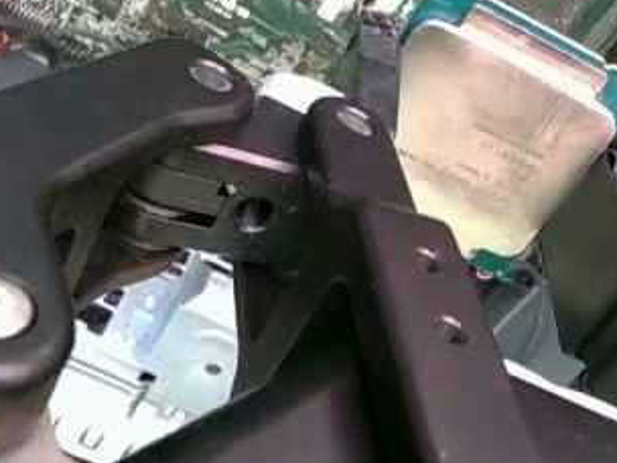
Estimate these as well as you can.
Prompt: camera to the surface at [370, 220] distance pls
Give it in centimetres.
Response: Somewhere near 8.7 cm.

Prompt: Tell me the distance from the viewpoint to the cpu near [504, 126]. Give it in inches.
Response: Close to 5.6 in.

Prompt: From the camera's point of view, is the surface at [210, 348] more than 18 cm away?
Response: yes

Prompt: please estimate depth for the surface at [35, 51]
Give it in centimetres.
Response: I'd say 34.3 cm.

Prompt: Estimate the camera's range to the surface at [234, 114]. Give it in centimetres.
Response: About 10.3 cm.

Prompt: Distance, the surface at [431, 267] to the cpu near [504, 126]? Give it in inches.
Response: About 2.5 in.

